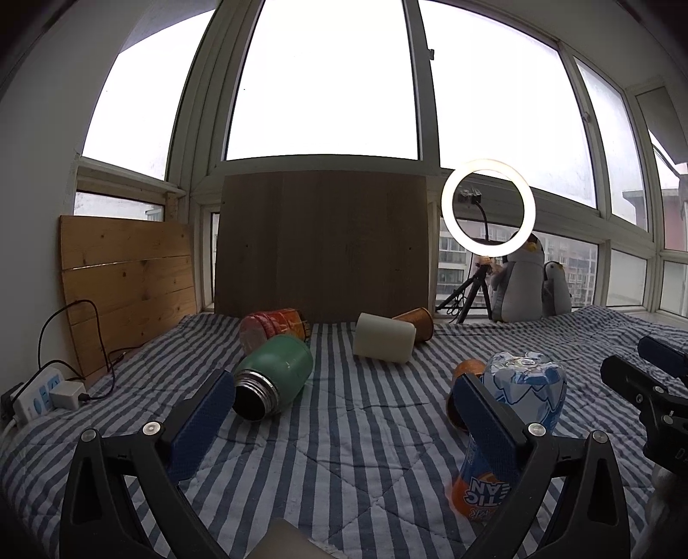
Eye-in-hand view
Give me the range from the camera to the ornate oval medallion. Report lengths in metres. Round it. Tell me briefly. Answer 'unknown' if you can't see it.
unknown
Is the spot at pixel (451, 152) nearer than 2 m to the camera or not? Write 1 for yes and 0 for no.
1
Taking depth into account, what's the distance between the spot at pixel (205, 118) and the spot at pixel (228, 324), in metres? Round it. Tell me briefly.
The distance is about 0.65 m.
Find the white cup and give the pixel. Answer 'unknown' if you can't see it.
(384, 338)
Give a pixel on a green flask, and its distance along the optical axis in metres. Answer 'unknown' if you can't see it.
(275, 379), 0.26 m
